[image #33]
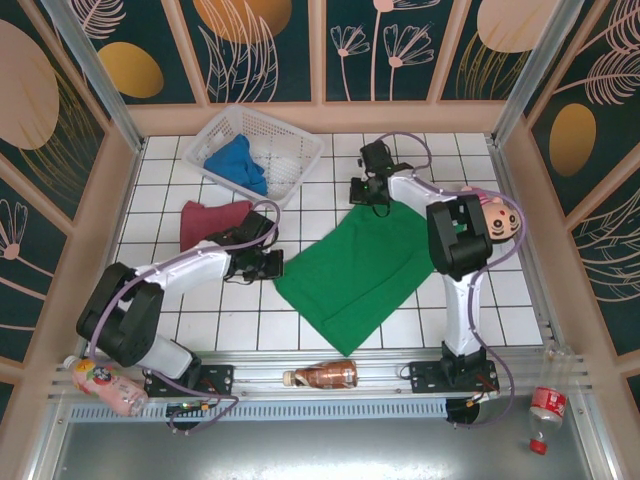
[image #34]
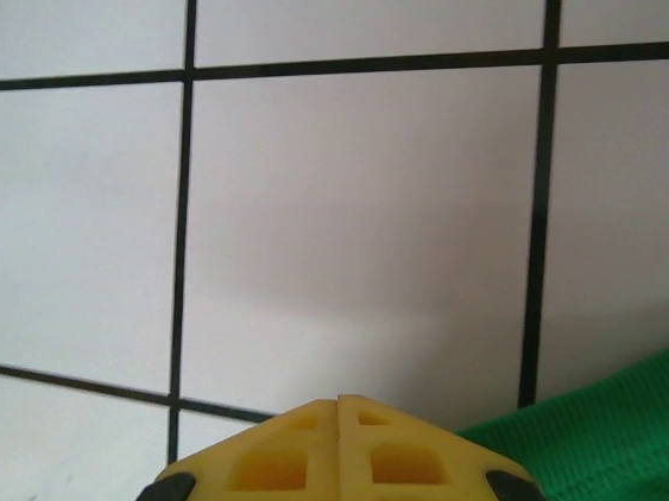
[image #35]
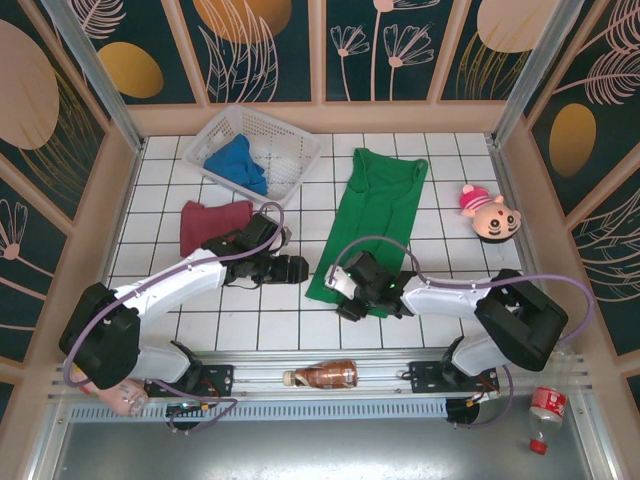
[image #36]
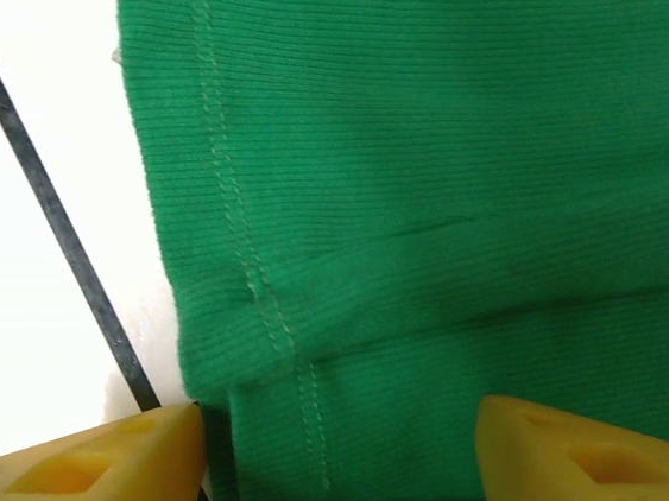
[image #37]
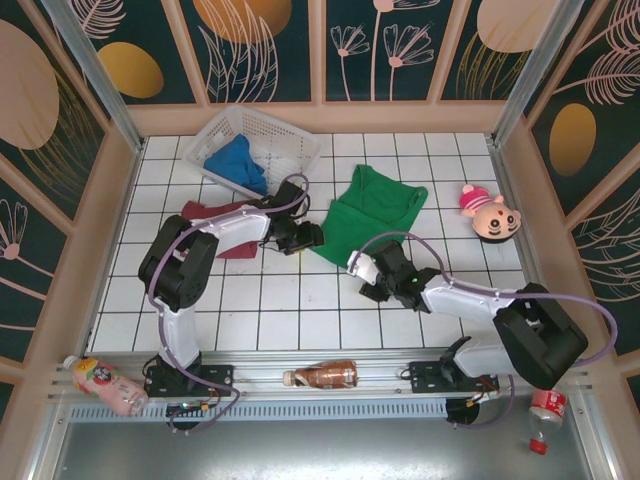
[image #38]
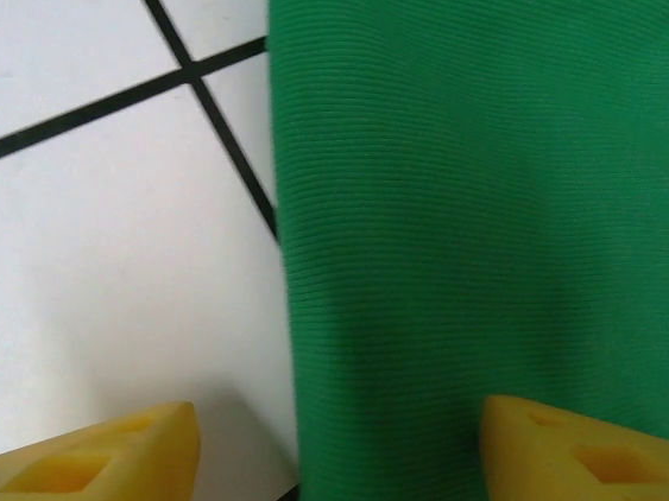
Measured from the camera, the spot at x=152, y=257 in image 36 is 0.095 m away.
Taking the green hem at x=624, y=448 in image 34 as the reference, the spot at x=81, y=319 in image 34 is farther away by 0.051 m.
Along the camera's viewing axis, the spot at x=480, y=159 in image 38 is 0.116 m out.
